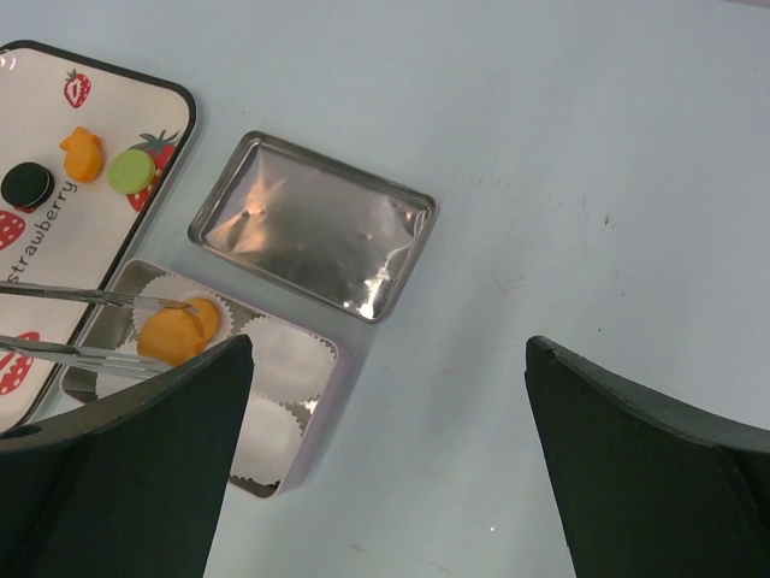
Taking min over x of the image's centre point and the strawberry tray near 70,241, which would be picked, the object or the centre? -> the object
Holding which one near the lens would let the robot see less of the scene, the green disc near 132,169 or the metal tin near 332,231? -> the metal tin
If the length of the green disc near 132,169 is found by multiplying the length of the metal tin near 332,231 by some factor, would a factor bigger than 1 be wrong? -> yes
